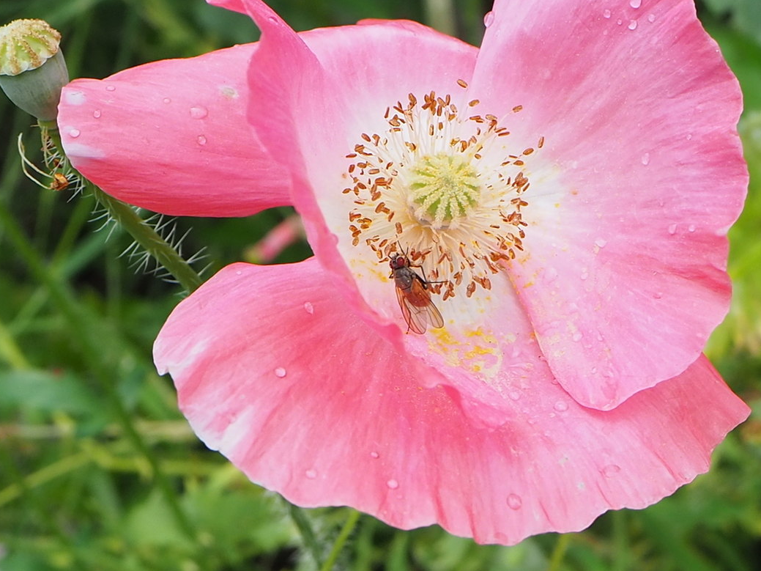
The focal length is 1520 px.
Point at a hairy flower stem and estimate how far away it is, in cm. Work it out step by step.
Pixel: (135, 224)
Opposite edges: (39, 124), (195, 288)
Apparent size = √((195 - 39)² + (288 - 124)²) = 226 px
Actual size ≈ 2.6 cm
Depth = focal length · actual size / apparent size = 1520 · 2.6 / 226 = 17.5 cm
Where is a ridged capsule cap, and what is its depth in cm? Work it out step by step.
Pixel: (28, 65)
Opposite edges: (9, 22), (51, 119)
Apparent size = √((51 - 9)² + (119 - 22)²) = 106 px
Actual size ≈ 1.2 cm
Depth = focal length · actual size / apparent size = 1520 · 1.2 / 106 = 17.2 cm
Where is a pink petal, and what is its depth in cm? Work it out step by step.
Pixel: (412, 432)
Opposite edges: (154, 357), (689, 479)
Apparent size = √((689 - 154)² + (479 - 357)²) = 549 px
Actual size ≈ 6.2 cm
Depth = focal length · actual size / apparent size = 1520 · 6.2 / 549 = 17.2 cm
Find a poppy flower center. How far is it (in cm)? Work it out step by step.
Pixel: (440, 190)
Opposite edges: (386, 109), (496, 271)
Apparent size = √((496 - 386)² + (271 - 109)²) = 196 px
Actual size ≈ 2.6 cm
Depth = focal length · actual size / apparent size = 1520 · 2.6 / 196 = 20.2 cm
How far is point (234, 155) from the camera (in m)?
0.179
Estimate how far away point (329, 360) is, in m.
0.176
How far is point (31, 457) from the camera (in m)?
0.336
